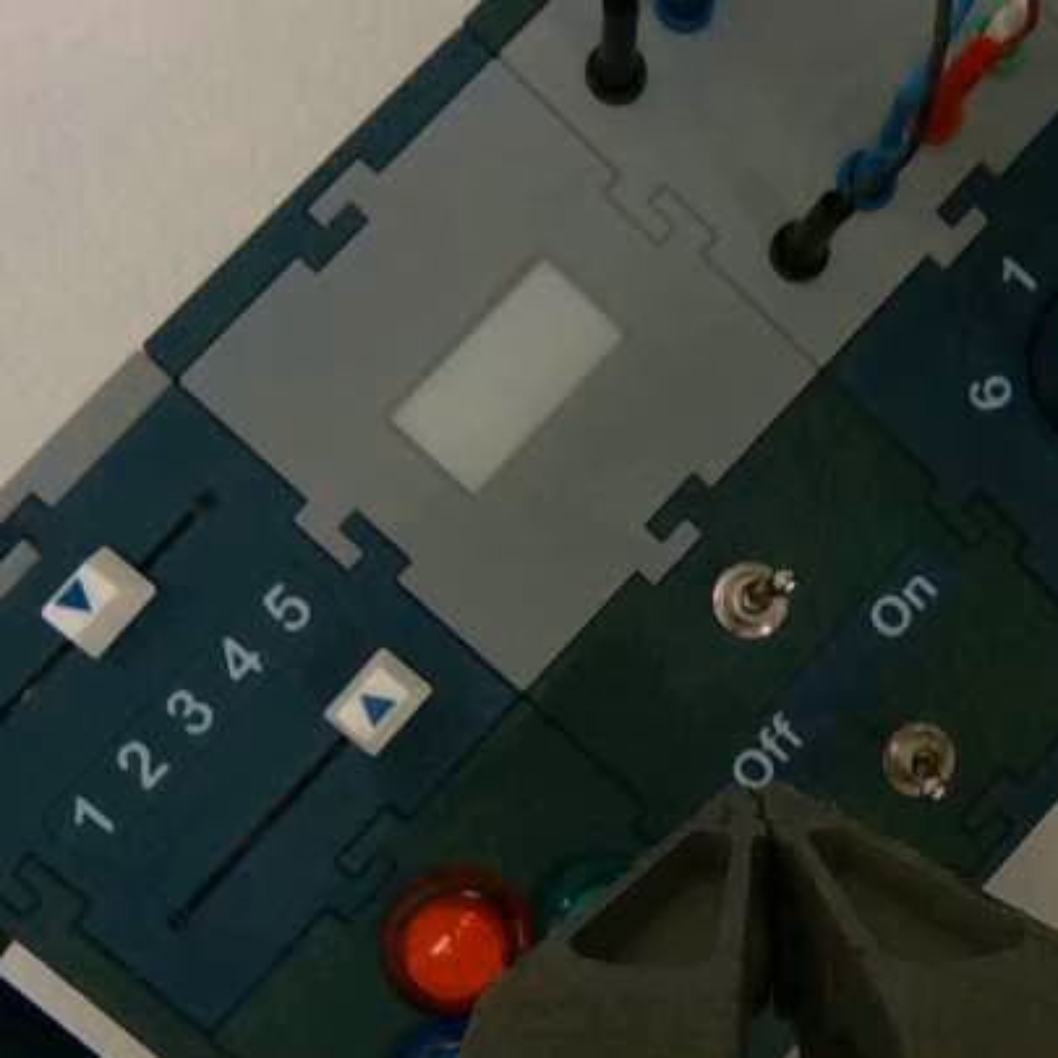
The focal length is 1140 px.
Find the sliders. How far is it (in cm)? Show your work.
Position in the image: (100, 602)
Endpoints: (65, 639), (130, 564)
Span in pixels = √((130 − 65)² + (639 − 564)²) = 99 px
Real span ≈ 1.9 cm
Depth = focal length × real span / span in pixels = 1140 × 1.9 / 99 = 21.9 cm
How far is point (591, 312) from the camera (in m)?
0.25
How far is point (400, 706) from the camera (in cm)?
23.3
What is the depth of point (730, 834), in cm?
11.7
